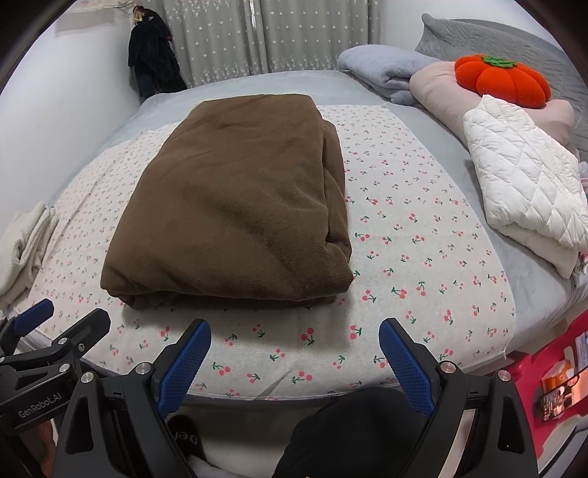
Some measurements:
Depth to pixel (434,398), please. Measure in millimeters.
54 millimeters.
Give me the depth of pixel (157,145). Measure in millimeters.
443 millimeters.
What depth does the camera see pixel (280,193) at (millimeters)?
182 millimeters.
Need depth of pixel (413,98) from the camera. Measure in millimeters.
575 millimeters.
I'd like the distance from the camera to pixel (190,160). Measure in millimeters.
215 millimeters.
